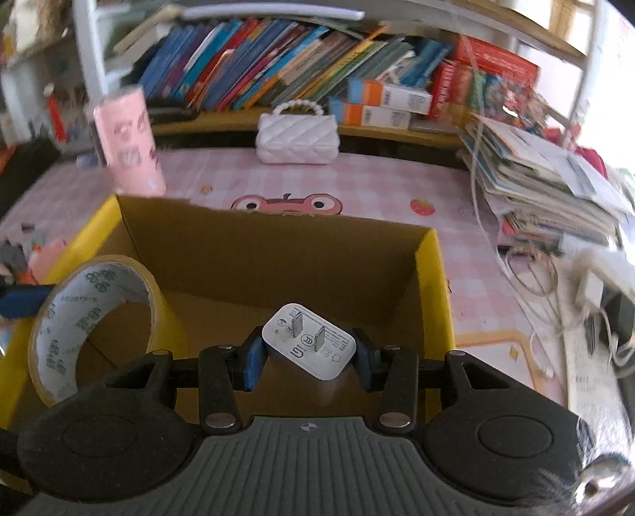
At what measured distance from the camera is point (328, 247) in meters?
0.197

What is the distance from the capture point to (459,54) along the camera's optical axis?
40.9cm

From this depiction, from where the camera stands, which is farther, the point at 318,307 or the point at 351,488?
the point at 318,307

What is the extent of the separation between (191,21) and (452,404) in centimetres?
63.4

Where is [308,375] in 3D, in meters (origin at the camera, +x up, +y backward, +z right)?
(-0.043, -0.109, 0.000)

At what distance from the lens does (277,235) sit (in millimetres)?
196

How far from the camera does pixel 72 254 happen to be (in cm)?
15.5

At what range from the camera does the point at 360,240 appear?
0.189 metres

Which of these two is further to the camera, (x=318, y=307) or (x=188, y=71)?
(x=188, y=71)

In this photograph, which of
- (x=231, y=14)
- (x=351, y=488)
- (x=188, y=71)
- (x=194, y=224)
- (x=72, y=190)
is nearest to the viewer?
(x=351, y=488)

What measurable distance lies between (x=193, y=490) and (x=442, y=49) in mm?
630

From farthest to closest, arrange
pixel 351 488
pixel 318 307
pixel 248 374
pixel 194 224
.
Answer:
pixel 318 307
pixel 194 224
pixel 248 374
pixel 351 488

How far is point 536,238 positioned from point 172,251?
461mm

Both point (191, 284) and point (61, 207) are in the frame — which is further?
point (61, 207)

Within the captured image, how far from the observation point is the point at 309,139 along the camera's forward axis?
1.353 feet

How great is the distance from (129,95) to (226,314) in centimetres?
27.4

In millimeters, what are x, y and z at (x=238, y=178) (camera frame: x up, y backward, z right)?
(126, -416, -101)

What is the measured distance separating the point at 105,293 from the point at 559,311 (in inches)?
17.55

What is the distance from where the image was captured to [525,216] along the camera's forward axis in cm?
33.5

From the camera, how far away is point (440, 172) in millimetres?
463

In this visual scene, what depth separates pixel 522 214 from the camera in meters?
0.336

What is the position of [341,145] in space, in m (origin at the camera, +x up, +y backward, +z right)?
(0.210, -0.495, 0.060)

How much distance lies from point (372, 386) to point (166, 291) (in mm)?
246
